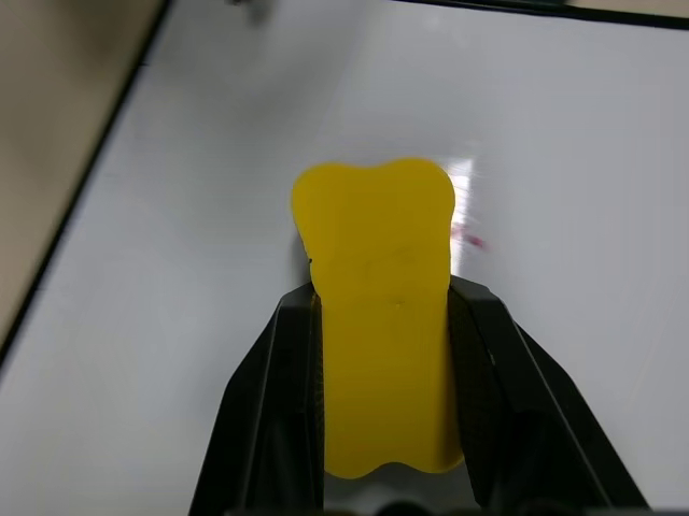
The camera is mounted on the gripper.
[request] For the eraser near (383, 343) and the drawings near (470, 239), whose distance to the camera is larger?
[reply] drawings
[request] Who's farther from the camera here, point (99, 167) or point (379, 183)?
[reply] point (99, 167)
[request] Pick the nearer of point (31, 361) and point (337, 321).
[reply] point (337, 321)
